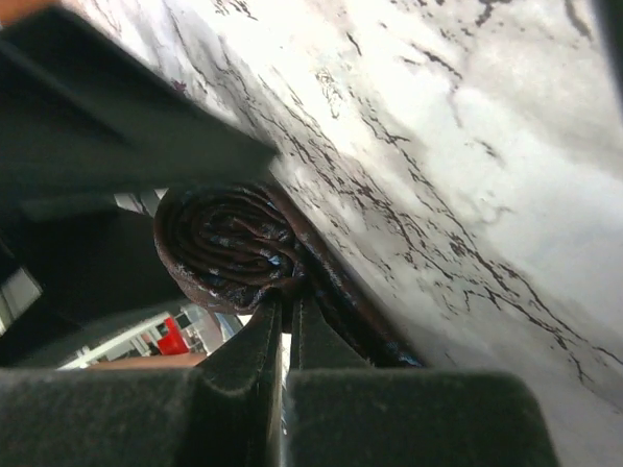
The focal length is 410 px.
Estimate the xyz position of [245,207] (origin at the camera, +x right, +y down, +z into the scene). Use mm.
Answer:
(-23, -9, 144)

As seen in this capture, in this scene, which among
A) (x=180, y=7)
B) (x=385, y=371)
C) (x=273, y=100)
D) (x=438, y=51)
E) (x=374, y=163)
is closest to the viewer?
(x=385, y=371)

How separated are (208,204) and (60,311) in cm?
7.1

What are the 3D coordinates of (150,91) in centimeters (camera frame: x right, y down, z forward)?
(-5.0, -4.4, 12.6)

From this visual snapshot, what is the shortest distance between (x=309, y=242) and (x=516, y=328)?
0.229 ft

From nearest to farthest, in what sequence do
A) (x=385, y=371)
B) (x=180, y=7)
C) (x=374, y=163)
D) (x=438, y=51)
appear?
(x=385, y=371), (x=438, y=51), (x=374, y=163), (x=180, y=7)

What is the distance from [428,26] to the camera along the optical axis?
0.207 feet

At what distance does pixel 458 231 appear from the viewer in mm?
79

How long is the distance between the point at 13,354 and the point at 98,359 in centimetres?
218.4

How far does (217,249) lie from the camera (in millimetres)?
138

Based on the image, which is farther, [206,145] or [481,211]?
[206,145]

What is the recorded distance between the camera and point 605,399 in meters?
0.068

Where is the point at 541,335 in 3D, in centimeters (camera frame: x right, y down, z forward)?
(4.1, 1.8, 7.3)

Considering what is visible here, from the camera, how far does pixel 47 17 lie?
0.118 meters

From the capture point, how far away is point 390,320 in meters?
0.119

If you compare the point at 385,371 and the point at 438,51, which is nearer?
the point at 385,371

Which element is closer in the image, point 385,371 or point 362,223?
point 385,371

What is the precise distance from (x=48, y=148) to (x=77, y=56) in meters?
0.036

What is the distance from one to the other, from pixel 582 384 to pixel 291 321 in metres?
0.064

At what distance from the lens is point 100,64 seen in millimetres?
125

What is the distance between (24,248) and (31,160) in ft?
0.217

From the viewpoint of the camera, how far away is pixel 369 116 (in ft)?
0.277

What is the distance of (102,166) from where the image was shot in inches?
4.14
